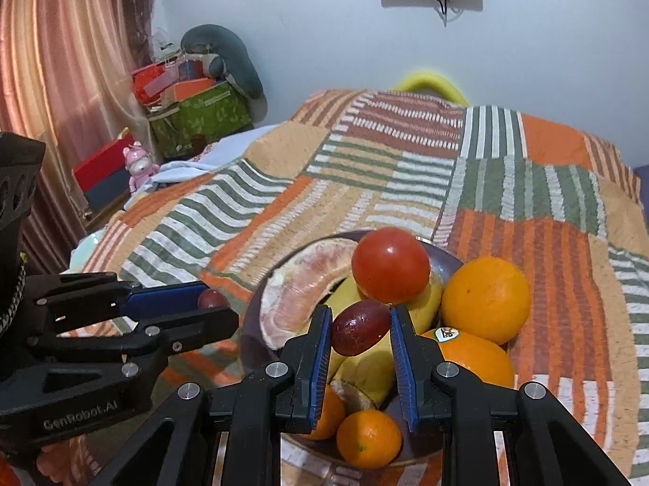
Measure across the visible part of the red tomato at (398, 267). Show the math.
Real size ≈ 4.8 cm
Endpoints: (354, 252), (429, 278)
Size in pixels = √((429 - 354)² + (278 - 252)²) = 79 px
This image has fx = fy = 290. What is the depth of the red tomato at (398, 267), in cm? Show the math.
Distance = focal length × real size / size in pixels = 290 × 4.8 / 79 = 17.6 cm
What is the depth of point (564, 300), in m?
0.21
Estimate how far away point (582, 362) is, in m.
0.16
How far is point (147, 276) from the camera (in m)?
0.26
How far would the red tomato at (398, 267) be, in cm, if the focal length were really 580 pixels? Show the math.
Distance = focal length × real size / size in pixels = 580 × 4.8 / 79 = 35.2 cm
